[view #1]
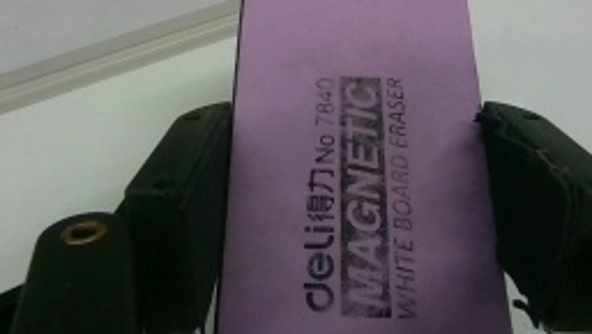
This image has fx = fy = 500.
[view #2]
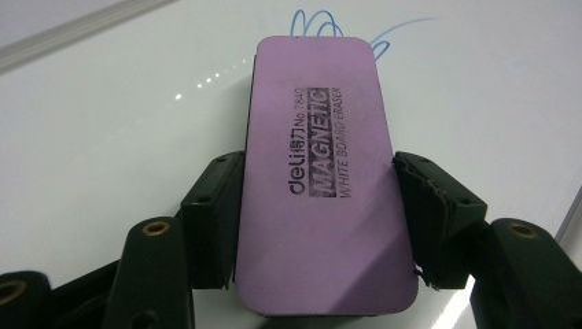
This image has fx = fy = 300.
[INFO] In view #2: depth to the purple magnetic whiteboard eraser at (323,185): 86 mm
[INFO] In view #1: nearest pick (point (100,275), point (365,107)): Point (100,275)
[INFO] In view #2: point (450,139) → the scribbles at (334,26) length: 98 mm
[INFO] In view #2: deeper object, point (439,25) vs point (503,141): Point (439,25)
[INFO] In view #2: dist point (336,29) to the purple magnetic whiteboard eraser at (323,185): 136 mm
